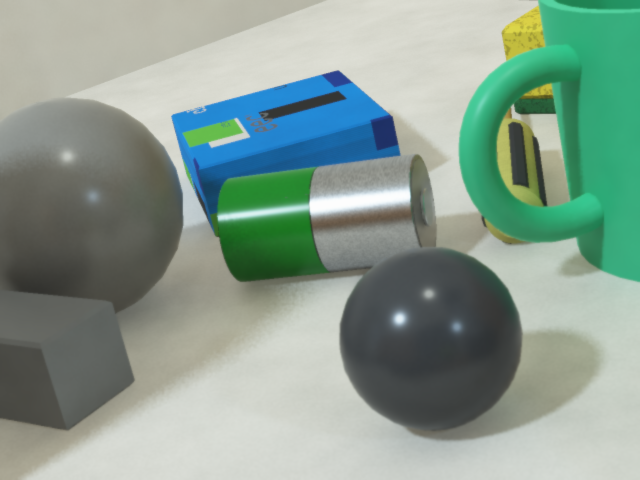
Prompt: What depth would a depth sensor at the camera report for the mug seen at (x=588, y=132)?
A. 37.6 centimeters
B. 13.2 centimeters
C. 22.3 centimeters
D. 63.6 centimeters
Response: A

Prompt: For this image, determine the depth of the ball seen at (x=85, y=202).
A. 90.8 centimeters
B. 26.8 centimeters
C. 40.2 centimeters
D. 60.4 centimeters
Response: C

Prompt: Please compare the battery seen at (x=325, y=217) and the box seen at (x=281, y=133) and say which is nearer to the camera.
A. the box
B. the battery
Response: B

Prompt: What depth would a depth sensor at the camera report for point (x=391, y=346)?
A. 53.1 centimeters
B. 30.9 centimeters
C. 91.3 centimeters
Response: B

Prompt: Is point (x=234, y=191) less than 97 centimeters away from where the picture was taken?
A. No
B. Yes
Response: B

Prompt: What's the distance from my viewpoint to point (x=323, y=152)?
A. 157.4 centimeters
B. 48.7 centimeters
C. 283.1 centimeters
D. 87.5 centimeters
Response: B

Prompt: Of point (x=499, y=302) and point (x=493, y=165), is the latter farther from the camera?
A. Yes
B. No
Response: A

